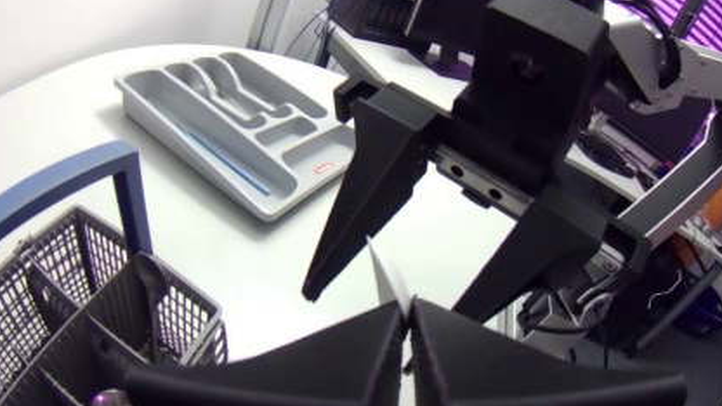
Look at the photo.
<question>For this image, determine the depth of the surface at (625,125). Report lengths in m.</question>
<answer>It's about 1.534 meters away.</answer>
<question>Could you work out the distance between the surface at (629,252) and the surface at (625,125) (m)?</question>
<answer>1.846 meters or so.</answer>
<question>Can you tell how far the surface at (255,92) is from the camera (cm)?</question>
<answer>Depth: 71.4 centimeters.</answer>
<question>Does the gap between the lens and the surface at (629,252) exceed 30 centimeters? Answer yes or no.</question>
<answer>No.</answer>
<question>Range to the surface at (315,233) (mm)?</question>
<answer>Around 491 millimeters.</answer>
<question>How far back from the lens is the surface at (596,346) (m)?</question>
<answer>Somewhere near 1.601 meters.</answer>
